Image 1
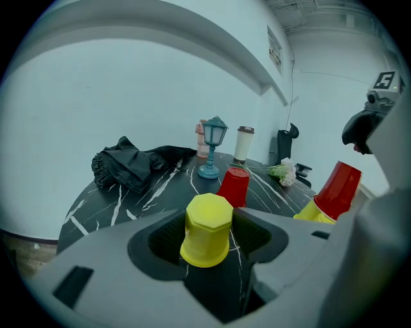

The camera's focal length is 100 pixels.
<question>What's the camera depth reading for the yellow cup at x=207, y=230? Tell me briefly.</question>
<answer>The camera is 8.7 centimetres from the yellow cup at x=207, y=230.</answer>
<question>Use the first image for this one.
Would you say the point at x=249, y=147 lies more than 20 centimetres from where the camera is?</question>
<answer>Yes.</answer>
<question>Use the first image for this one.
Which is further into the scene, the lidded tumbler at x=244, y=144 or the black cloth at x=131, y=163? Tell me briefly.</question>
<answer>The lidded tumbler sits farther back.</answer>
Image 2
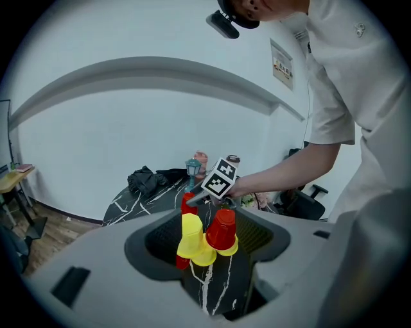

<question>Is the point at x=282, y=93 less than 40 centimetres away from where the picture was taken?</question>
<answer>No.</answer>
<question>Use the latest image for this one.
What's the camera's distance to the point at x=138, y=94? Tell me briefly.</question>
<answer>The camera is 51.5 centimetres from the point at x=138, y=94.</answer>
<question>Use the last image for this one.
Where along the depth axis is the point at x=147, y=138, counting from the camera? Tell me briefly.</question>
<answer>That's 63.5 centimetres.</answer>
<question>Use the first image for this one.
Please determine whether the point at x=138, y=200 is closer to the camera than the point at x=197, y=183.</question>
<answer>Yes.</answer>
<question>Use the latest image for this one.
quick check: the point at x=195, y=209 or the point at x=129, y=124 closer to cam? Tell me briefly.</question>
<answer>The point at x=195, y=209 sits closer.</answer>
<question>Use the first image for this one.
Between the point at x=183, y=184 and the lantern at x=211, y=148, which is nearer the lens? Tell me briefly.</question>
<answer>Closer: the point at x=183, y=184</answer>
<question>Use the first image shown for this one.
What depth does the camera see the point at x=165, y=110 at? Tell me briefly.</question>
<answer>It's 45.4 centimetres away.</answer>
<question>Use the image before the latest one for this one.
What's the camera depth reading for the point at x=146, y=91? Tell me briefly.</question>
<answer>It's roughly 36.1 centimetres from the lens.</answer>
